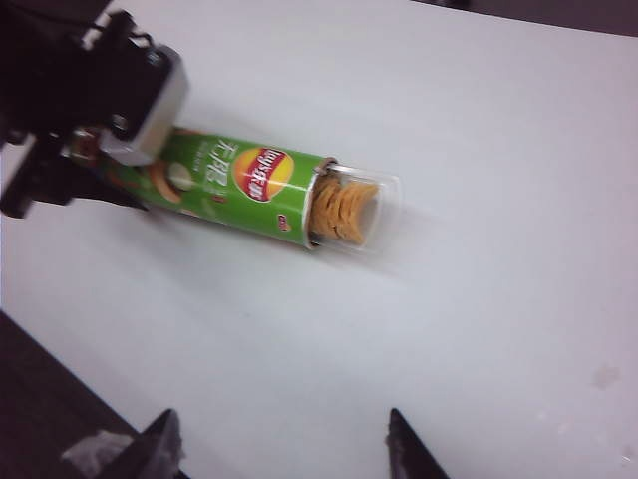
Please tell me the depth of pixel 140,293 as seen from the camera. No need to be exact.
approximately 40 cm
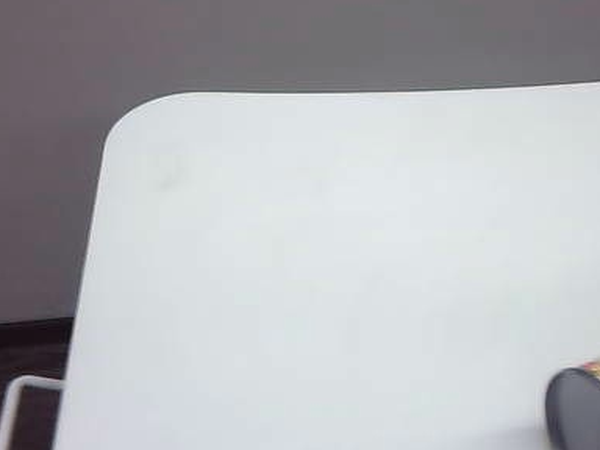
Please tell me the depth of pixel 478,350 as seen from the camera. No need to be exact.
approximately 32 cm
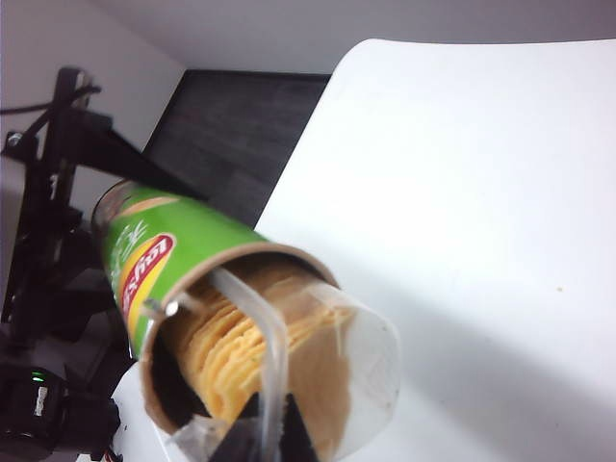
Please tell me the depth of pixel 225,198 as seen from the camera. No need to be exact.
approximately 226 cm
